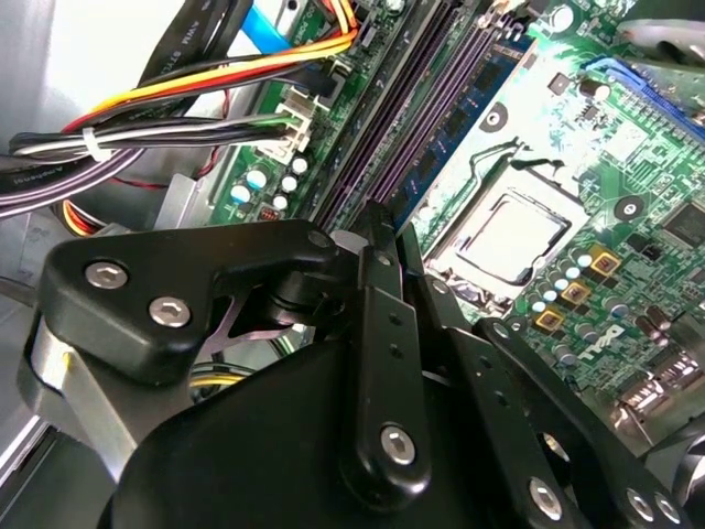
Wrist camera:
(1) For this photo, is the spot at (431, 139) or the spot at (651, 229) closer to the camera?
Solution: spot at (431, 139)
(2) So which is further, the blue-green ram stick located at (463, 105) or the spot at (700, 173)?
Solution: spot at (700, 173)
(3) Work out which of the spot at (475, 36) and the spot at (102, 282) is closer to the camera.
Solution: spot at (102, 282)
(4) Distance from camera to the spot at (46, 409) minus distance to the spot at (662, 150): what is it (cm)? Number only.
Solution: -9.6
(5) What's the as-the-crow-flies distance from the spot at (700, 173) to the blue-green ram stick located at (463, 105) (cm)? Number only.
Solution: 11.1
